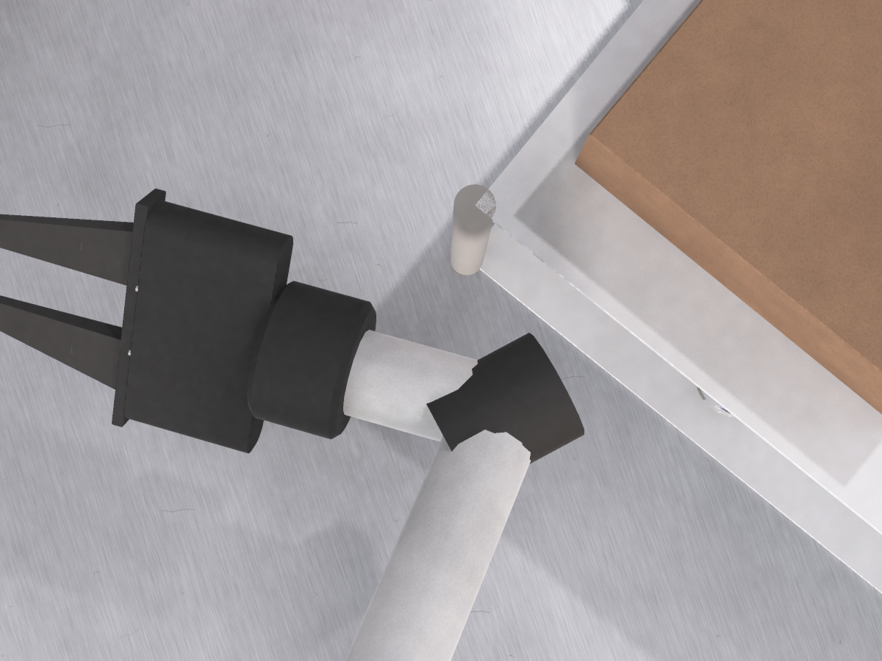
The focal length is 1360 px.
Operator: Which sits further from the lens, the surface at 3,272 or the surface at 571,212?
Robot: The surface at 3,272
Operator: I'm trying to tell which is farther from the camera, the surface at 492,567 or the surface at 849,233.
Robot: The surface at 492,567
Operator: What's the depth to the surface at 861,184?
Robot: 23.7 in
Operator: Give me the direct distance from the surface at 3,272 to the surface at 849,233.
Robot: 20.9 in
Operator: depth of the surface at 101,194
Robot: 34.2 in
